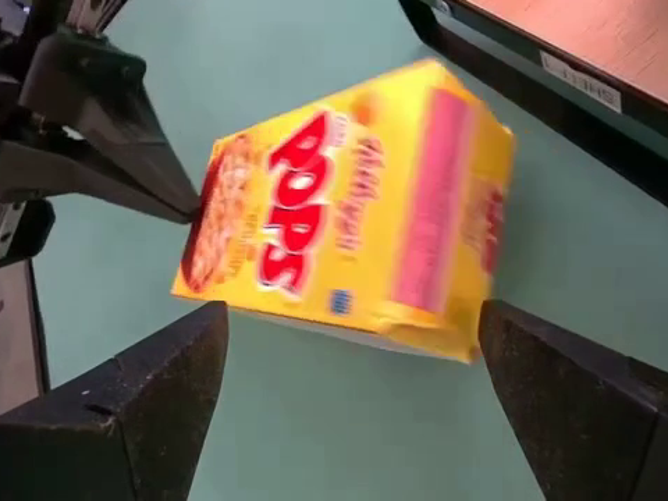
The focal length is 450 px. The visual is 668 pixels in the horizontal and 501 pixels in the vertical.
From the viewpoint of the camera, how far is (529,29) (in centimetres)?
13.4

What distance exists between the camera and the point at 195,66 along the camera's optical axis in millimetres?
294

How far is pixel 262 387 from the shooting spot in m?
0.194

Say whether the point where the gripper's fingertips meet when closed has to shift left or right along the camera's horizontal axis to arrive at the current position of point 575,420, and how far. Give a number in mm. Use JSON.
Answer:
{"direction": "right", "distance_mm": 32}

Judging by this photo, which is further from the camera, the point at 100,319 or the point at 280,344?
the point at 100,319

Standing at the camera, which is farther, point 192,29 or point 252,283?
point 192,29

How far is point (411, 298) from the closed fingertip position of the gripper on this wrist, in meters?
0.014

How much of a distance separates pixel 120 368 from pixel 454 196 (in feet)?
0.263

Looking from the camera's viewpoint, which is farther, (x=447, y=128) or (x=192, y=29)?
(x=192, y=29)

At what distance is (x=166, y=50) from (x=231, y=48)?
0.071 metres

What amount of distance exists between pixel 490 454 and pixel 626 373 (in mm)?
85

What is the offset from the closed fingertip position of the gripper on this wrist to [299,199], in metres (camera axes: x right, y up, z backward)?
(-0.017, 0.033, -0.024)

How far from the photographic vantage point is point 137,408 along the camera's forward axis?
0.064 meters

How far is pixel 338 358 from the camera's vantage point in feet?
0.591

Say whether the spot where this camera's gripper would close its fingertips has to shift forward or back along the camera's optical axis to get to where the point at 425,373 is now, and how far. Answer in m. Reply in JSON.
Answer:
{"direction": "forward", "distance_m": 0.051}

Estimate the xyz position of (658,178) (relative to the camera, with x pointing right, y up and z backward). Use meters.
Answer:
(0.100, 0.022, -0.140)

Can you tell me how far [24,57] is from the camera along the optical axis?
0.169 meters

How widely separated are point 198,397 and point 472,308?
68 millimetres

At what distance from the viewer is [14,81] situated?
0.164m

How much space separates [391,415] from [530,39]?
0.130 m

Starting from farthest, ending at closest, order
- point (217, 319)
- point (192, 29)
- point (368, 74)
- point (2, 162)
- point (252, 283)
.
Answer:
1. point (192, 29)
2. point (368, 74)
3. point (2, 162)
4. point (252, 283)
5. point (217, 319)

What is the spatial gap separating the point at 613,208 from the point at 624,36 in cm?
5.2

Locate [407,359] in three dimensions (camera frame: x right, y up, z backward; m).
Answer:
(0.026, -0.040, -0.166)

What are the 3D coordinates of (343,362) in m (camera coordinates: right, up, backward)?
(0.003, -0.044, -0.178)

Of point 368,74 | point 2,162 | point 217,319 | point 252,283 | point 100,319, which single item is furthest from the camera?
point 100,319

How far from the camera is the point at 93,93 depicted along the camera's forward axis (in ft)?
0.563

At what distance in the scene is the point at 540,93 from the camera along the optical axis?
169 mm
